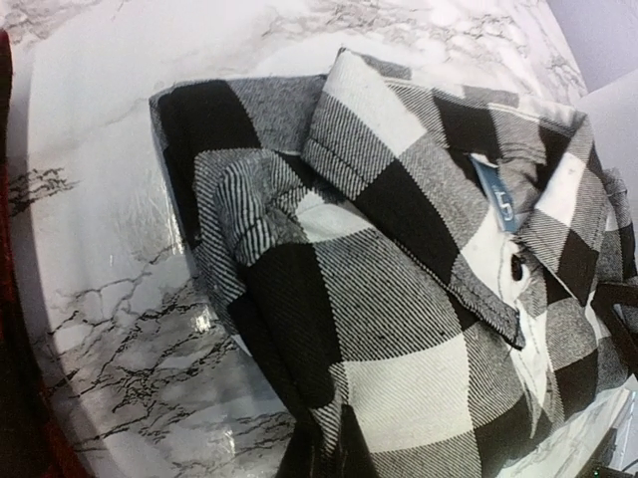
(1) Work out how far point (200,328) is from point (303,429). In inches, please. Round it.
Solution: 3 inches
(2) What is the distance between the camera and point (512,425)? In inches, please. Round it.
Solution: 4 inches
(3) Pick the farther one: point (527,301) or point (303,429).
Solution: point (527,301)
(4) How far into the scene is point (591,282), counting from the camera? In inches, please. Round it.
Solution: 5 inches
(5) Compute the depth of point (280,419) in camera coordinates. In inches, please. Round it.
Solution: 5 inches
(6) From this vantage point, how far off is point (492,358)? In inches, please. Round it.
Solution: 4 inches
